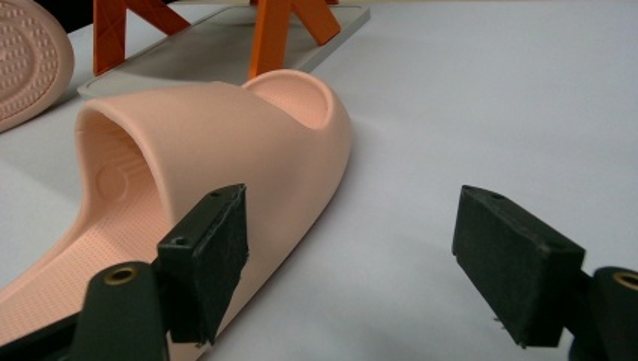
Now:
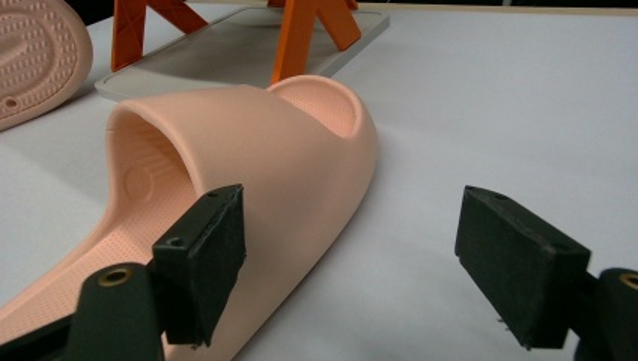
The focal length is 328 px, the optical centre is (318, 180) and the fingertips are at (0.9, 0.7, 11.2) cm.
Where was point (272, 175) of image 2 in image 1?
[237, 167]
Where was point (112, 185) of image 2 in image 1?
[84, 185]
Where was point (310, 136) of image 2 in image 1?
[280, 129]
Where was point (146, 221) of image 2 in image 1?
[121, 220]
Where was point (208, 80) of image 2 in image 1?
[189, 80]
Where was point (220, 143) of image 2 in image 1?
[182, 138]
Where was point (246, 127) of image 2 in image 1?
[210, 121]
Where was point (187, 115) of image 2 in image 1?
[151, 112]
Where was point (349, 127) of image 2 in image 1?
[321, 118]
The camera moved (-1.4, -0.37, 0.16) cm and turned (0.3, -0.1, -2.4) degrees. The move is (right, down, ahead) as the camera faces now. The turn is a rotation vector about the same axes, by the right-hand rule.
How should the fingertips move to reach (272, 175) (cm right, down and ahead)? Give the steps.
In image 1: (237, 167)
Lens distortion: small
Without the rotation = (237, 167) rotated by (-0.3, 0.1, 2.4) degrees = (238, 165)
Shift in x = 238 − 272 = -34 px
Pixels from centre = 238 − 318 = -80 px
Depth = (focal length × move right − pixels from centre × move ahead) ÷ shift = (328 × (-1.4) − (-80) × 0.16) ÷ (-34) = (-459.2 − (-12.8)) ÷ (-34) = -446.4 ÷ (-34) = 13.1 cm
Right of the camera = (x − centre x) × depth ÷ focal length = (272 − 318) × 13.1 ÷ 328 = -1.8 cm
Down from the camera = (y − centre y) × depth ÷ focal length = (175 − 180) × 13.1 ÷ 328 = -0.2 cm
Offset = (right, down, depth) − fingertips = (-1.8, -0.2, 13.1) − (0.9, 0.7, 11.2) = (-2.7, -0.9, 1.9) cm
Between the fingers? no
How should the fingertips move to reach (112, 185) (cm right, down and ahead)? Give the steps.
In image 1: (84, 185)
Lens distortion: small
Without the rotation = (84, 185) rotated by (-0.3, 0.1, 2.4) degrees = (85, 177)
Shift in x = 85 − 112 = -27 px
Pixels from centre = 85 − 318 = -233 px
Depth = (focal length × move right − pixels from centre × move ahead) ÷ shift = (328 × (-1.4) − (-233) × 0.16) ÷ (-27) = (-459.2 − (-37.28)) ÷ (-27) = -421.92 ÷ (-27) = 15.6 cm
Right of the camera = (x − centre x) × depth ÷ focal length = (112 − 318) × 15.6 ÷ 328 = -9.8 cm
Down from the camera = (y − centre y) × depth ÷ focal length = (185 − 180) × 15.6 ÷ 328 = 0.2 cm
Offset = (right, down, depth) − fingertips = (-9.8, 0.2, 15.6) − (0.9, 0.7, 11.2) = (-10.7, -0.5, 4.4) cm
Between the fingers? no
